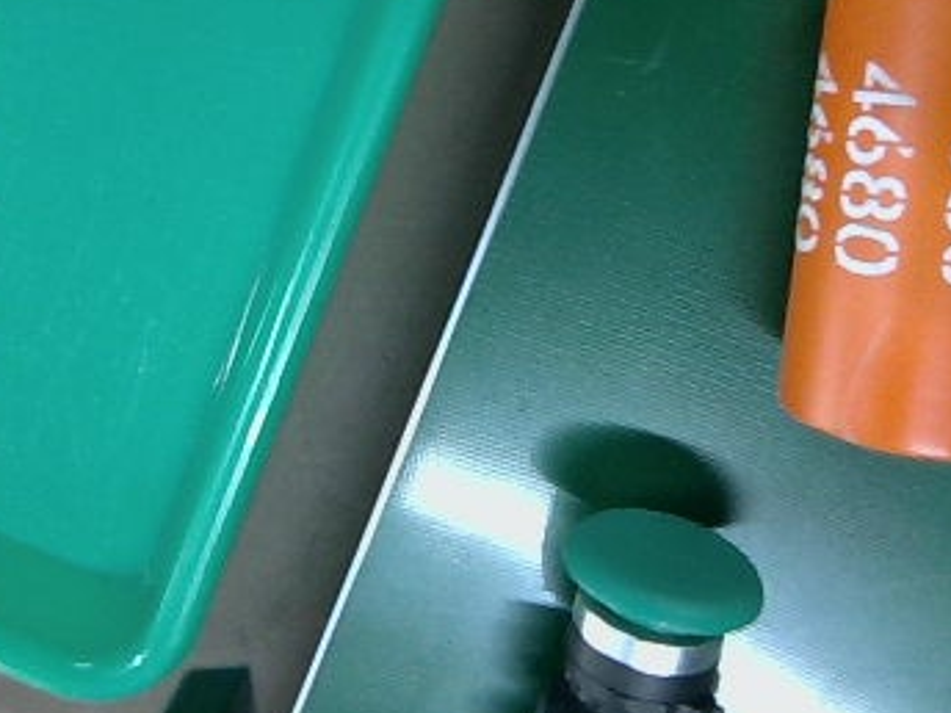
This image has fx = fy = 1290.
Distance of the green button from the lens? Answer in mm. Tell me briefly. The green button sits 237 mm from the camera.
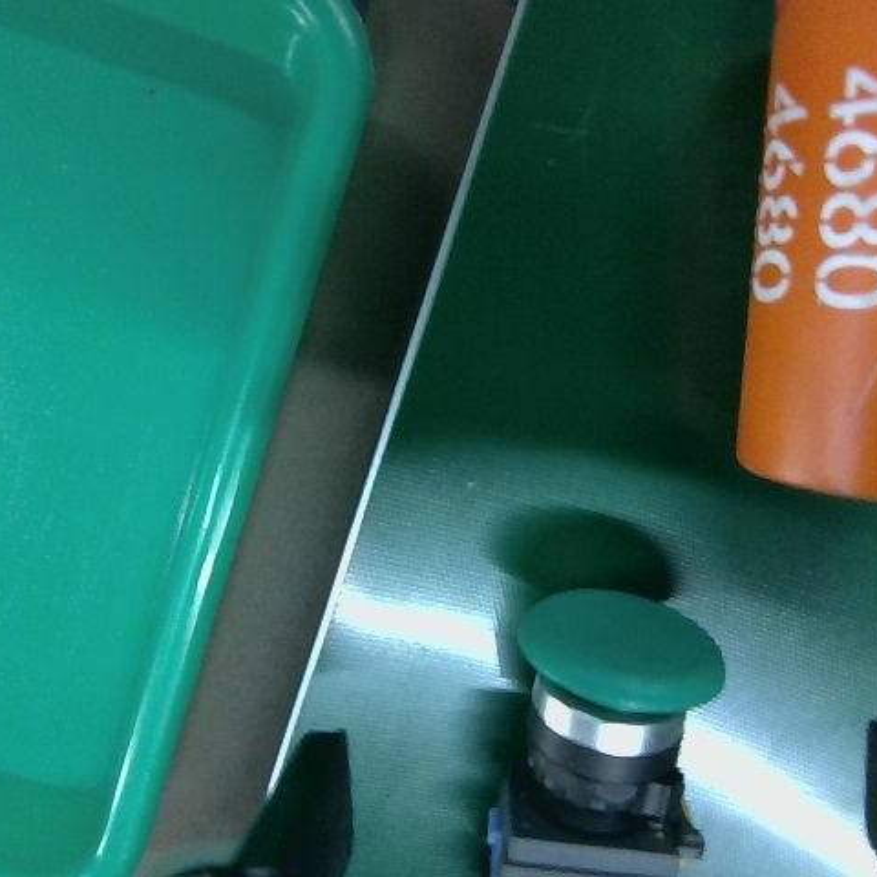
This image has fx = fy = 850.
Distance of the green tray at (152, 150) from the lens? Answer in mm. Tell me briefly. The green tray at (152, 150) sits 216 mm from the camera.
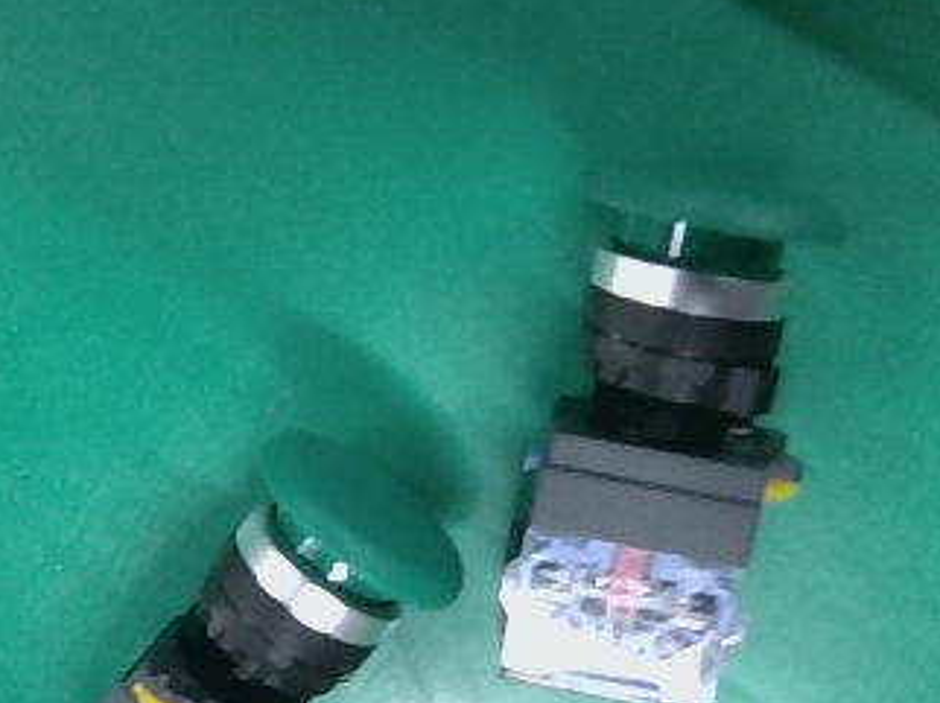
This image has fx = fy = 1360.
Distance of the green button at (354, 520) from the lens? Answer in mm. Tell me briefly. The green button at (354, 520) sits 204 mm from the camera.
